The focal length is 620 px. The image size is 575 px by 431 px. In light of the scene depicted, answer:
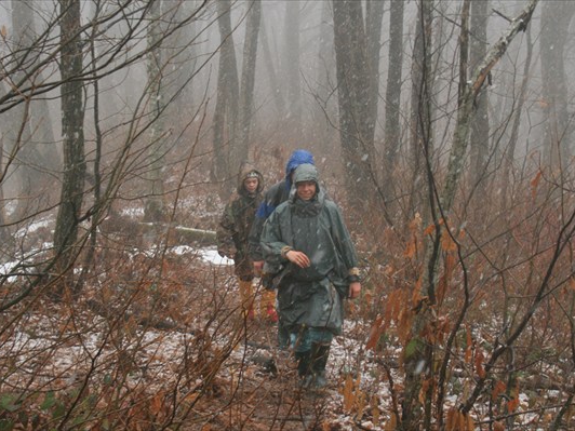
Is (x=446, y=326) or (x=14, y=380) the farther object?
(x=14, y=380)

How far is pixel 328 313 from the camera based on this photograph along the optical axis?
465 cm

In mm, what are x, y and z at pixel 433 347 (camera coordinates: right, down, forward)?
(676, 609, 2895)

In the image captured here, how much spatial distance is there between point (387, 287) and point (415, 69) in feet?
7.80

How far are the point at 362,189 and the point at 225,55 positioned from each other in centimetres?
580

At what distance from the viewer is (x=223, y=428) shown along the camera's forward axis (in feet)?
12.6

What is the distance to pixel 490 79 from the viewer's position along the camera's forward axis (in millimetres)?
3298

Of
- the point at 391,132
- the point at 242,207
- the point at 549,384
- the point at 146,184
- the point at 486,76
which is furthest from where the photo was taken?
the point at 146,184

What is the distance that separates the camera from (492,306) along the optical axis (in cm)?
646

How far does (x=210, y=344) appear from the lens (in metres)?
2.92

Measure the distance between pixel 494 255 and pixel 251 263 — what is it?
2.57 meters

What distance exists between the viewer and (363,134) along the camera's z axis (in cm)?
1056

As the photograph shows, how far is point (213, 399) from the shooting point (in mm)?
4215

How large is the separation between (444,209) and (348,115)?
7.37 meters

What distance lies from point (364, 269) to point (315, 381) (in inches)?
132

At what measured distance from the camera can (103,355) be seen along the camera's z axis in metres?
4.56

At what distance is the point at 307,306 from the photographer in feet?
15.4

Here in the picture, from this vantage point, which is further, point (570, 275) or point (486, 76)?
point (486, 76)

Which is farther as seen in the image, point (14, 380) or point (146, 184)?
point (146, 184)

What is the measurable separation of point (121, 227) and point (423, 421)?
6.47 m

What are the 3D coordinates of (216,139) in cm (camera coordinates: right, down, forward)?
(-152, -162, 1337)

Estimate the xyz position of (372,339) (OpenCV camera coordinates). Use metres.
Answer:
(0.40, 0.59, 2.96)

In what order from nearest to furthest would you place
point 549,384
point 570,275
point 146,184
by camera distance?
1. point 570,275
2. point 549,384
3. point 146,184
